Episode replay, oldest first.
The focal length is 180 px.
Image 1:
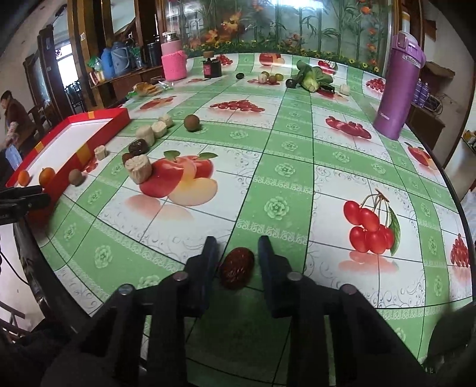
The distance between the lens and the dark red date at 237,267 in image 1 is 11.0cm.
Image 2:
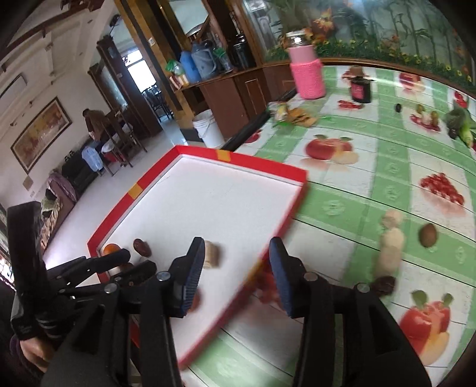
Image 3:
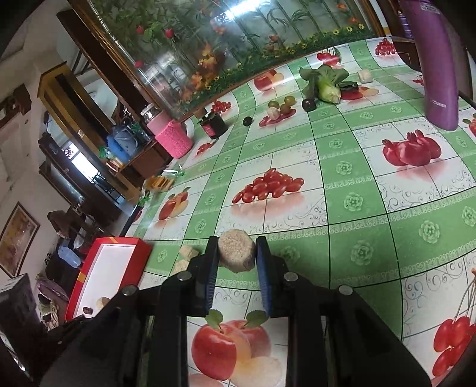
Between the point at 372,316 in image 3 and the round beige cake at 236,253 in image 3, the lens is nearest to the point at 372,316 in image 3.
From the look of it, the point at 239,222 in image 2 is 21.1cm from the camera.
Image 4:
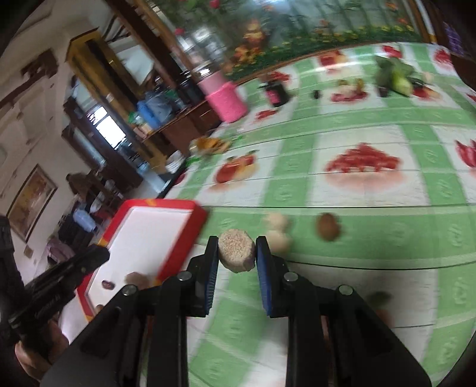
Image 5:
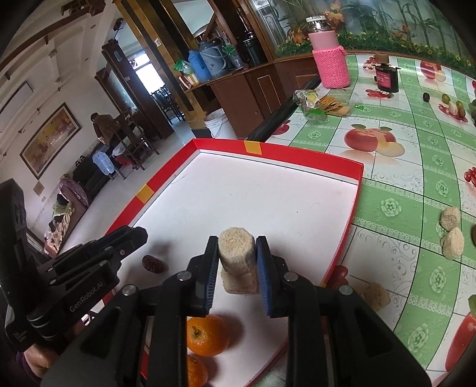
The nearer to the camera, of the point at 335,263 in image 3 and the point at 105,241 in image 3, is the point at 335,263 in image 3.
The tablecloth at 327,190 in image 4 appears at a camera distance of 17.7cm.
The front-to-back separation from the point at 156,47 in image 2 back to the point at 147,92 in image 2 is 193.8cm.
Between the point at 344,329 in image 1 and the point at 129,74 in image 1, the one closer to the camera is the point at 344,329 in image 1.
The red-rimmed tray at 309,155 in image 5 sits 17.5cm from the camera.
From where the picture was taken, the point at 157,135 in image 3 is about 47.2cm away.
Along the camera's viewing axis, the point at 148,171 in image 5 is 252.8cm out.
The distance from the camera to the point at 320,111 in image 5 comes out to 23.2cm.
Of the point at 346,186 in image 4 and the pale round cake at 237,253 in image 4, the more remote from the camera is the point at 346,186 in image 4.
